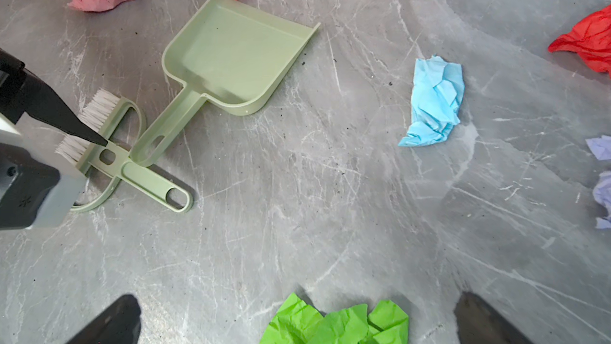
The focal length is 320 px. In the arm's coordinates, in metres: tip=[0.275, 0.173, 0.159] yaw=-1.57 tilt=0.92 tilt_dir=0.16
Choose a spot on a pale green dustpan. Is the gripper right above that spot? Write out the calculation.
Pale green dustpan: pixel (229, 56)
Spot straight below the gripper: (336, 295)
Offset right in the image ≈ -0.096 m
Offset up in the image ≈ 0.202 m
Image right, in the arm's axes = (cos(yaw), sin(yaw)) = (cos(-1.57), sin(-1.57)) = (0.001, -1.000)
Image up, in the arm's axes = (-sin(yaw), cos(yaw)) = (1.000, 0.001)
Move = offset right × image right + offset up × image up = -0.096 × (0.001, -1.000) + 0.202 × (1.000, 0.001) = (0.202, 0.096) m
Goal = tip + move = (0.275, 0.173) + (0.202, 0.096) = (0.477, 0.269) m
Length of the move = √(0.202² + 0.096²) = 0.224 m
Lined up (within 0.02 m)? 0.224 ≥ 0.02, so no
